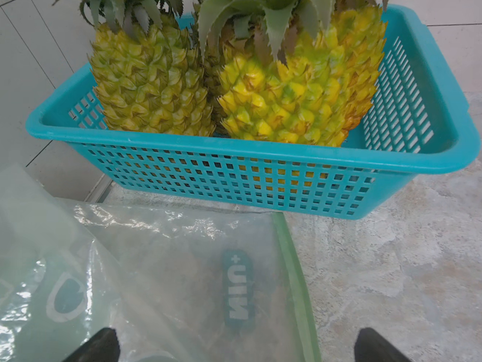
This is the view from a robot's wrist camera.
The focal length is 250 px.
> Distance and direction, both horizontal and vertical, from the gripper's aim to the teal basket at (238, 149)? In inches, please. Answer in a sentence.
Relative to where the gripper currently aims, the teal basket at (238, 149) lies 0.0 inches left and 1.5 inches up.
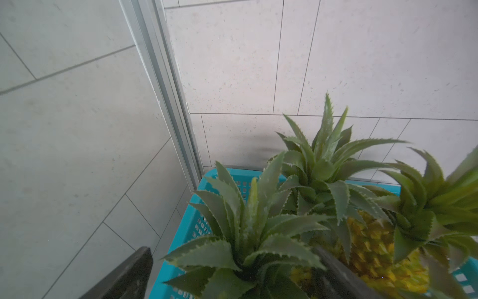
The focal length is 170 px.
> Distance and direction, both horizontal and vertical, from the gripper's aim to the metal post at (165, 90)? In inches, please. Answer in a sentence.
Relative to where the gripper currently aims, the metal post at (165, 90) lies 3.9 inches left and 2.3 inches up.
